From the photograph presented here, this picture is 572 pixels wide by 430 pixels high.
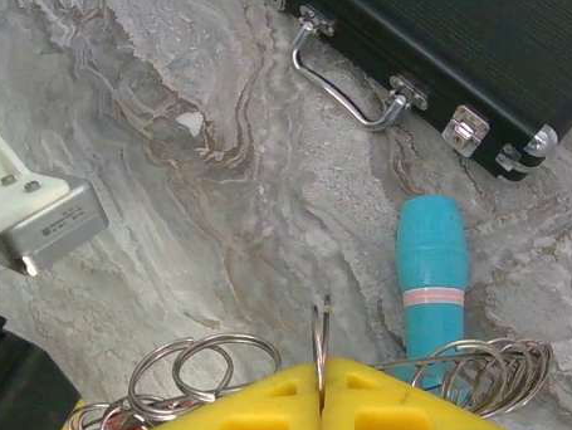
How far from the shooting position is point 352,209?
0.346 m

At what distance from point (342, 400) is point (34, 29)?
42.6 centimetres

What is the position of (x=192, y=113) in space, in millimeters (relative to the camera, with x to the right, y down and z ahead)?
(-70, -77, 373)

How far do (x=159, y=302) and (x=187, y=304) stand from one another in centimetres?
1.8

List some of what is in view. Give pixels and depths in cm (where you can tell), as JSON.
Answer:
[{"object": "keyring", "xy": [195, 370]}, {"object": "teal cylinder", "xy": [430, 277], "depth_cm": 28.6}, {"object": "black case", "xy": [465, 0], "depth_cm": 34.8}]

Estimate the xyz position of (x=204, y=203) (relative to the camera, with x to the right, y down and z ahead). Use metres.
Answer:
(-0.056, -0.008, 0.344)

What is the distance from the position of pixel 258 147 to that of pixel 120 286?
135 millimetres

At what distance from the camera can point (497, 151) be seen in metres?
0.331

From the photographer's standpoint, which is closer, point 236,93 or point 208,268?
point 208,268

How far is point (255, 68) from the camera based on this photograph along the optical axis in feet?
1.292

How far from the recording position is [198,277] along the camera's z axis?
322mm

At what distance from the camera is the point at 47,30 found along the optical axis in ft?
1.312

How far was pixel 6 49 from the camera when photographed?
1.280 ft

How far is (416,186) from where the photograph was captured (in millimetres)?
356

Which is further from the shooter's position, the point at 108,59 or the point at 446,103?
the point at 108,59

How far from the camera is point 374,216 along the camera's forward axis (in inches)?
13.56

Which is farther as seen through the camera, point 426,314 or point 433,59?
point 433,59

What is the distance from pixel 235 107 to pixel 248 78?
3.0 centimetres
